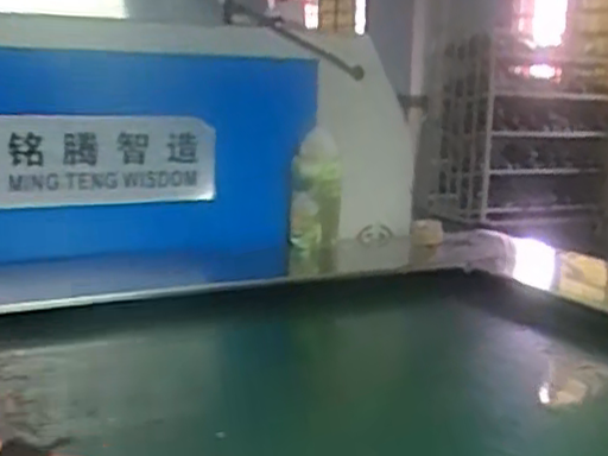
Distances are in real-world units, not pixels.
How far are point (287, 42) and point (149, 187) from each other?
1.303 ft

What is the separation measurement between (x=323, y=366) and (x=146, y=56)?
2.029 feet

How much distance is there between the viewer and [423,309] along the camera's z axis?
1412 mm

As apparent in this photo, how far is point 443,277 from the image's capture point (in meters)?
1.39

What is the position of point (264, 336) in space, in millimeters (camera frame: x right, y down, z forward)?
(-64, 174, 1367)

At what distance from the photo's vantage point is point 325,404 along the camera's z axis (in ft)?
4.79

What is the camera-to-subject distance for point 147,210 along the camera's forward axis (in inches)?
58.53

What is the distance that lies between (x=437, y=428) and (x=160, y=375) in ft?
1.65

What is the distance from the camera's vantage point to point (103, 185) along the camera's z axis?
1442 millimetres

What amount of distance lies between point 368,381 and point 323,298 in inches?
7.75

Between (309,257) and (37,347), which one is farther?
(309,257)

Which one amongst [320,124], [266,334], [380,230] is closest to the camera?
[266,334]

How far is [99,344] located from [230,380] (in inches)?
9.34

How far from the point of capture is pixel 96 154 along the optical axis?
1.43 m

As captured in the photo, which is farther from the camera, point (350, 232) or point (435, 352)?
point (350, 232)

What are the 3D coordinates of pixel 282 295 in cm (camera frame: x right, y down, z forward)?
(-3.4, 10.6, 134.0)

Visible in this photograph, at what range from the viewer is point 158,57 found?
1516mm

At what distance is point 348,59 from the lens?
5.460 ft

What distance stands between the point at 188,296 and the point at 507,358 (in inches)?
21.33

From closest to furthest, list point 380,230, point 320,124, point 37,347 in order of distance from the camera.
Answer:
point 37,347 → point 320,124 → point 380,230

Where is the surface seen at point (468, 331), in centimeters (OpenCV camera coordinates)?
(27.5, 17.4, 141.6)

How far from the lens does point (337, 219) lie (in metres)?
1.61

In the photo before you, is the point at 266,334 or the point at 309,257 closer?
the point at 266,334
